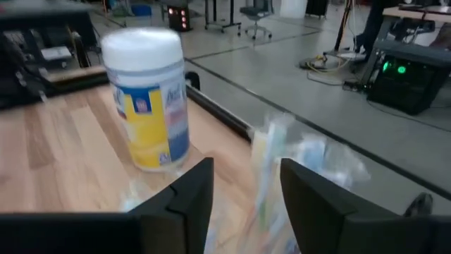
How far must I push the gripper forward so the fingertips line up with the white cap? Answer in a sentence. Projected onto the approach axis, the distance from the fingertips to the white cap comes to 20.0 cm.
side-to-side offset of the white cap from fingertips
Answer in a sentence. The arm's lateral step to align the jaws with the white cap is 11.7 cm to the left.
